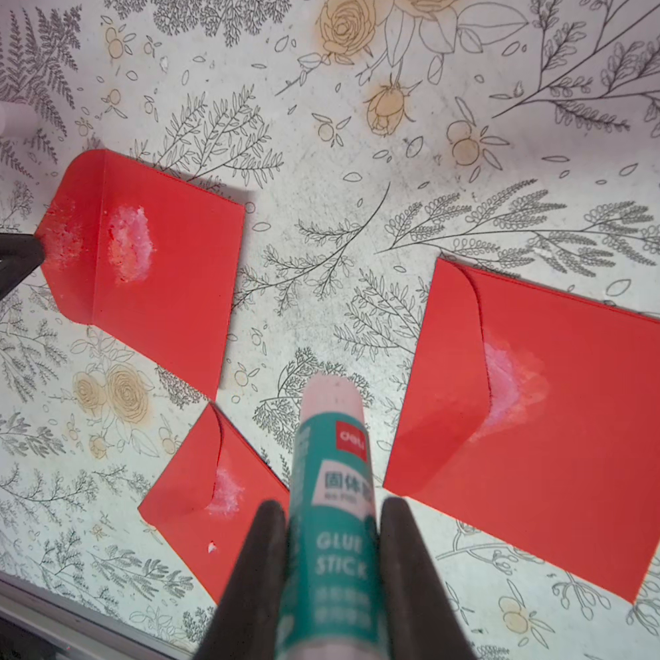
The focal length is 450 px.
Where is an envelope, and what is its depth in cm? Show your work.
Location: (561, 400)
Edges: (491, 534), (593, 301)
Size in pixels = sqrt((593 - 491)^2 + (534 - 301)^2) = 254 px
Physical size ≈ 10.9 cm
Distance = focal length * physical size / size in pixels = 450 * 10.9 / 254 = 19.3 cm
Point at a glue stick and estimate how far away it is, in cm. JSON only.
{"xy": [331, 635], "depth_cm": 6.1}
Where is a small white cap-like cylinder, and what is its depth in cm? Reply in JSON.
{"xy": [12, 117], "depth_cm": 27.8}
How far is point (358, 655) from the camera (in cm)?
6.2
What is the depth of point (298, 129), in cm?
21.2
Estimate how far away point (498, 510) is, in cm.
20.0
